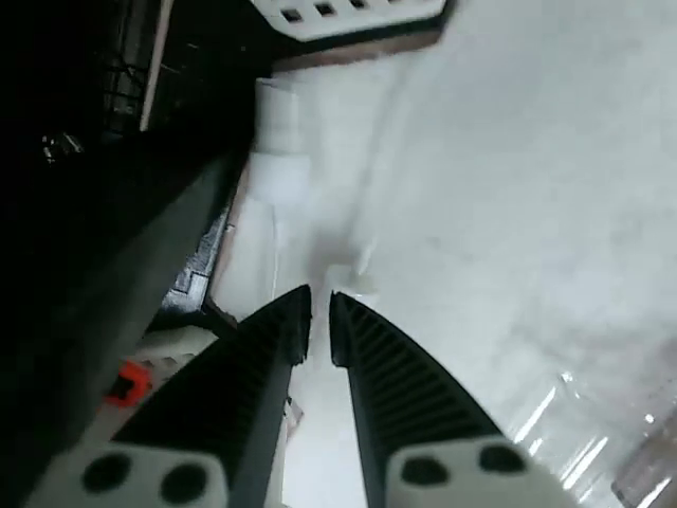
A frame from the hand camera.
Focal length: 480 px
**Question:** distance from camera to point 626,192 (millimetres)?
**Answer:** It's 190 millimetres away.

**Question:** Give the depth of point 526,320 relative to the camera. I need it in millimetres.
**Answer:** I'd estimate 205 millimetres.

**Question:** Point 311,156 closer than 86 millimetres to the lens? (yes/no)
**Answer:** No.

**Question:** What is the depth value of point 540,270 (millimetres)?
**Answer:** Close to 200 millimetres.

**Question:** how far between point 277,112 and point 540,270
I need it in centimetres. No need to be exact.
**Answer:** Just about 12 centimetres.

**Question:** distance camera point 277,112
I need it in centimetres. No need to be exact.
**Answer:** The depth is 19 centimetres.

